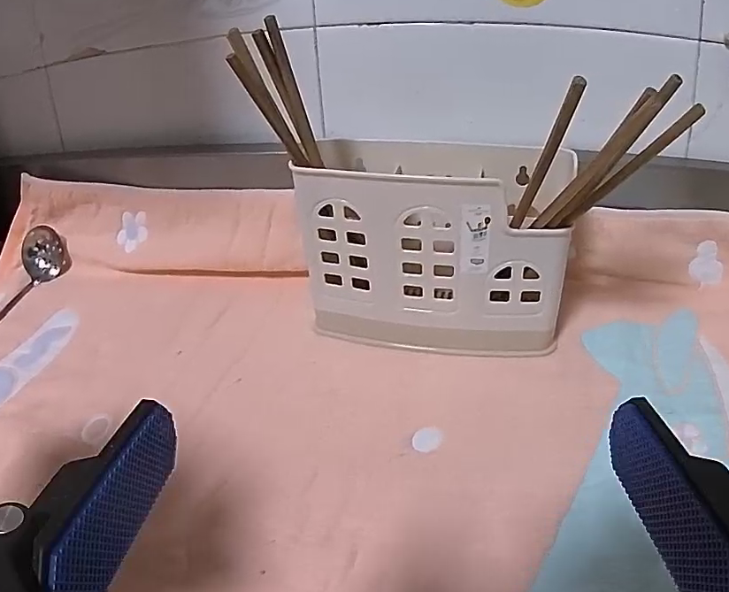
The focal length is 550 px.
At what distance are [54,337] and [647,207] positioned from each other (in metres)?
0.546

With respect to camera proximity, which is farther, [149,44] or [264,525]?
[149,44]

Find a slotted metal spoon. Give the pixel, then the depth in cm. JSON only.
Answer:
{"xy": [40, 260], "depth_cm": 53.4}

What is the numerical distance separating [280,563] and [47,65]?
0.555 meters

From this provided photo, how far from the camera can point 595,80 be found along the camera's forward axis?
15.55 inches

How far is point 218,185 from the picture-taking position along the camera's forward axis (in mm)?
499

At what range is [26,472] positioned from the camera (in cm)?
32.0

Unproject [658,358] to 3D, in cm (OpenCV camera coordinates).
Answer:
(22.6, 5.2, 37.6)

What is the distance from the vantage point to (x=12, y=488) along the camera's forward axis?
1.006ft

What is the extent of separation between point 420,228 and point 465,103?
0.150m

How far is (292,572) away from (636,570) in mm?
184

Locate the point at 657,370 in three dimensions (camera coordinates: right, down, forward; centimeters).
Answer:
(21.9, 6.0, 36.6)

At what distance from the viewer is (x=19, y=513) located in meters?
0.071

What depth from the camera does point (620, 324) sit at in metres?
0.414

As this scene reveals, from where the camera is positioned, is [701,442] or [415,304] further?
[415,304]

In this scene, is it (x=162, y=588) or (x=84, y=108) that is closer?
(x=162, y=588)

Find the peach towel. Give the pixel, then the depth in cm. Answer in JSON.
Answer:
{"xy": [347, 447], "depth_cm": 34.0}

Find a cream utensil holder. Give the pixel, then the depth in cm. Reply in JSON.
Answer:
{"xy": [435, 260], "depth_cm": 36.6}

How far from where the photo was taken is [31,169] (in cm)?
55.0

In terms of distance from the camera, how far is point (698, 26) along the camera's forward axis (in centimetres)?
34.3
